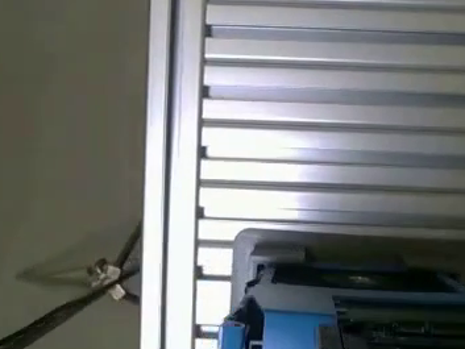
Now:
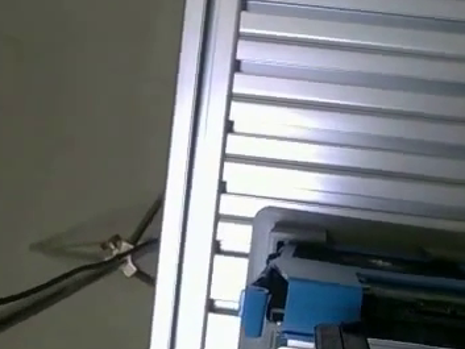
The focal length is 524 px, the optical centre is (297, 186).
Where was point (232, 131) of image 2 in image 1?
[205, 156]
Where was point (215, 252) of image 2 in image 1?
[197, 277]
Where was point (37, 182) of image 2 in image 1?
[17, 209]
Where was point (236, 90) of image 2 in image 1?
[206, 115]
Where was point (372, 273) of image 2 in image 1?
[349, 293]
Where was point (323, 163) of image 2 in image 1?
[299, 182]
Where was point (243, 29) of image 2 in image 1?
[208, 55]
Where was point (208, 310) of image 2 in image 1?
[195, 335]
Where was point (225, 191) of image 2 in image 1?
[203, 216]
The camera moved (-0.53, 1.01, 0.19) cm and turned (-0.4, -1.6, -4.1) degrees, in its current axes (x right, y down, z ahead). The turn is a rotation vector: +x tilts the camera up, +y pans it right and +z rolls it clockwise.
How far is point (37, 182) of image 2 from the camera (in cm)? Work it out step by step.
In image 1: (17, 209)
Lens distortion: small
With the camera's turn undone = (17, 209) rotated by (0.4, 1.6, 4.1) degrees = (35, 186)
Parallax in y = 186 - 182 = 4 px, too small to triangulate
Depth ≈ 118.5 cm
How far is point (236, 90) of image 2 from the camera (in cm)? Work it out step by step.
In image 1: (206, 115)
Lens distortion: small
With the camera's turn undone = (206, 115) rotated by (0.4, 1.6, 4.1) degrees = (226, 106)
Parallax in y = 106 - 90 = 16 px
Pixels from centre = 106 - 186 = -80 px
Depth = (focal length × move down - pixels from centre × move ahead) / parallax = (524 × 1.01 - (-80) × 0.19) / 16 = (529.24 - (-15.2)) / 16 = 544.44 / 16 = 34.0 cm
